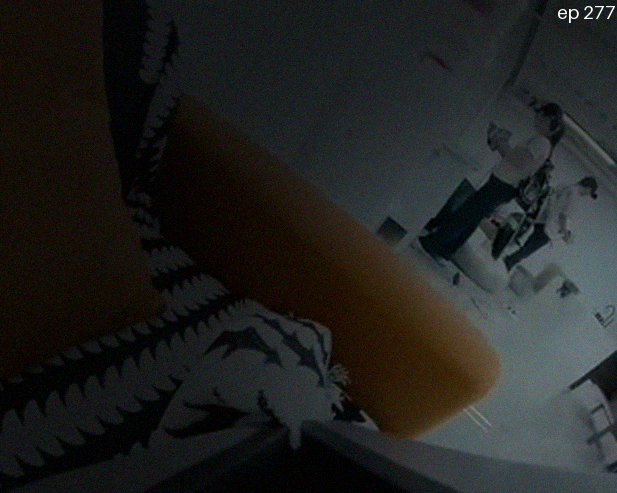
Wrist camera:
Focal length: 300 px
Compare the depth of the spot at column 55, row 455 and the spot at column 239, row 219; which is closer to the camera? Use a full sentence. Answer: Of the two, the spot at column 55, row 455 and the spot at column 239, row 219, the one nearest the camera is the spot at column 55, row 455.
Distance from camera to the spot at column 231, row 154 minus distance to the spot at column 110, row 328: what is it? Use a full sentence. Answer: Along the depth axis, the spot at column 231, row 154 lies beyond the spot at column 110, row 328 by 16.6cm.
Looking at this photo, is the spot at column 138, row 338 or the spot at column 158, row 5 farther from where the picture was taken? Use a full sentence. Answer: Of the pair the spot at column 138, row 338 and the spot at column 158, row 5, the one farther out is the spot at column 158, row 5.
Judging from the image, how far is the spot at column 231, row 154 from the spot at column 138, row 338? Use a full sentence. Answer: The estimated distance from the spot at column 138, row 338 to the spot at column 231, row 154 is 25.5cm.
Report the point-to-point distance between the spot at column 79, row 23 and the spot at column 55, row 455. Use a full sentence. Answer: From the spot at column 79, row 23 to the spot at column 55, row 455 it is 35.8cm.
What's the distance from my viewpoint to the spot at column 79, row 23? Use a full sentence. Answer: The camera is separated from the spot at column 79, row 23 by 20.4cm.
